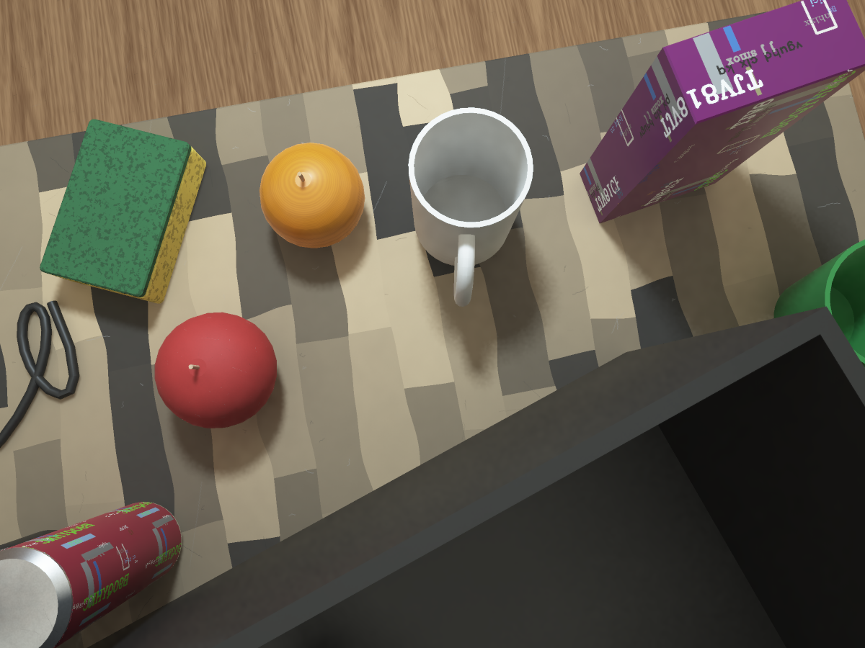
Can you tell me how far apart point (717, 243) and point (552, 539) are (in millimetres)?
239

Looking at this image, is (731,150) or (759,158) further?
(759,158)

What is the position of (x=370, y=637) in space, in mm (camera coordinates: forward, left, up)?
(404, 41, -207)

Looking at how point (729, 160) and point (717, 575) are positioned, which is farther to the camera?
point (717, 575)

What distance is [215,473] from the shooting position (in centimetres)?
42.0

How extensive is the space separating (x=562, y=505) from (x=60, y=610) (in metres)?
0.291

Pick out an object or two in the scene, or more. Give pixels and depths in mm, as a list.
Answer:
- box (721,103): 279 mm

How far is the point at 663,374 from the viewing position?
25.3 cm

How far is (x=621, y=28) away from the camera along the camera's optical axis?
3.623ft

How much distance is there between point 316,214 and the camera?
1.253 ft

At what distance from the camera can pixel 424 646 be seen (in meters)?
0.404

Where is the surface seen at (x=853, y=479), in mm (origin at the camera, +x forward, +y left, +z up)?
(235, -161, -60)

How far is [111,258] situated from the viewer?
0.402 meters

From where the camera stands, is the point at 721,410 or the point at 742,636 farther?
the point at 742,636

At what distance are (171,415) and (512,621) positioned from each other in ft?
0.886

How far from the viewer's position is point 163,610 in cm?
38.2

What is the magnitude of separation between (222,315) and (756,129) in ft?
1.070

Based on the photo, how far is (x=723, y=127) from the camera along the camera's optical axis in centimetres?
30.1
